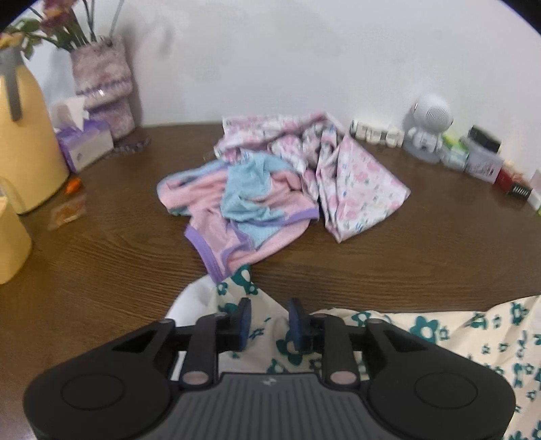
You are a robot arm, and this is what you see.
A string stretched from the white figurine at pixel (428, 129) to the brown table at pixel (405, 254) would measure 314mm.
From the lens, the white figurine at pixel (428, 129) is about 379mm away.
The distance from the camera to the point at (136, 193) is 300mm.
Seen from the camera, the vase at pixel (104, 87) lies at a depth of 347mm.
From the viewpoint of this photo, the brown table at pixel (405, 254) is 239mm away.
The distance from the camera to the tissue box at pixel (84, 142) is 337mm.
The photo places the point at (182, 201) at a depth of 246mm.
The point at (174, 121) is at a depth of 504mm.
